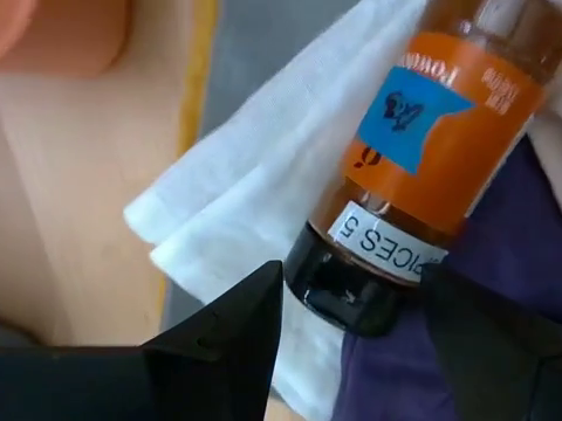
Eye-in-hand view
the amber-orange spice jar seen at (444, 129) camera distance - 4 in.
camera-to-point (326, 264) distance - 4 in.
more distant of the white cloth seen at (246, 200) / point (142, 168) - Point (142, 168).
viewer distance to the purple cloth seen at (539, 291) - 5 in.
